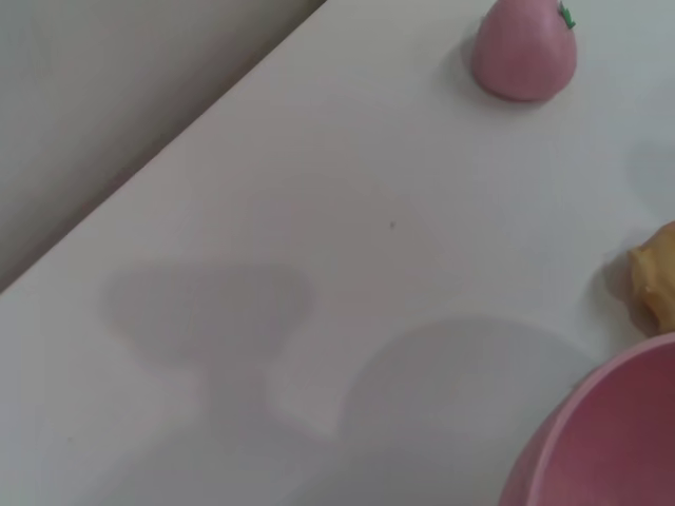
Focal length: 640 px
Query: Looking at this photo, what's the depth of the ball near <523, 47>? [centimeters] No need to be exact. Don't use digits.
Result: thirty-seven centimetres
Query: How far back from the lens is the point at <207, 388>? [centimeters] No need to be exact. Don't use digits.
Result: thirty-three centimetres
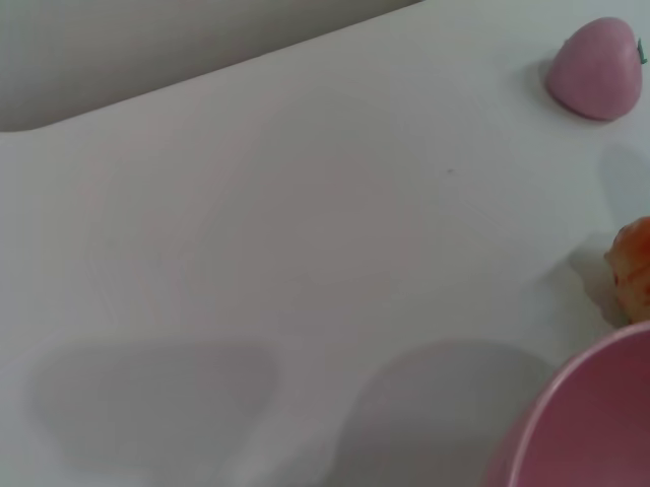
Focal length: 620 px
Query: Looking at this photo, what's the depth of the small pink ball near <595, 81>? [centimeters] No need to be exact. Don't use digits.
Result: forty centimetres
Query: How far back from the lens is the point at <83, 65>? [centimeters] No need to be exact. Don't use digits.
Result: thirty-seven centimetres
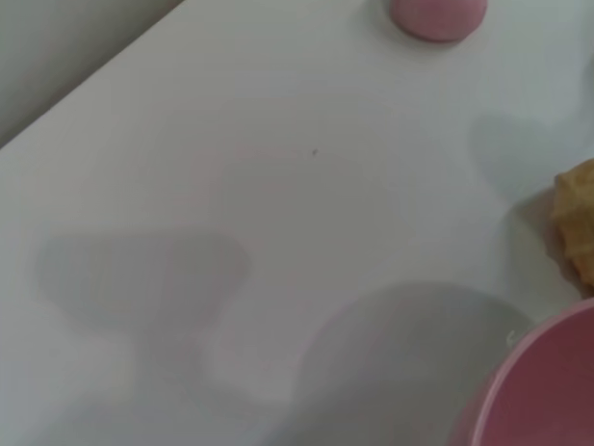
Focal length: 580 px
Query: Looking at this photo, what's the depth of the point at <103, 285>? [centimeters] No need to be exact. Don't use digits.
Result: thirty-one centimetres
Query: How far back from the lens is the small pink ball near <438, 12>? [centimeters] No need to be exact. Don't use digits.
Result: thirty-seven centimetres
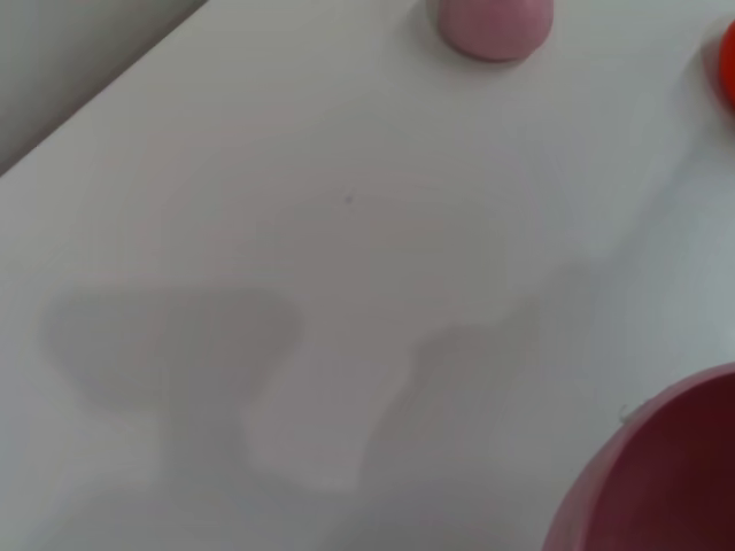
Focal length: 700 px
Query: Looking at this photo, what's the depth of the small pink ball near <493, 23>? [centimeters] No need to be exact. Don't use digits.
Result: thirty-six centimetres
Query: How far back from the lens is the point at <579, 450>? [centimeters] No need to be exact. Don't use digits.
Result: thirty-one centimetres
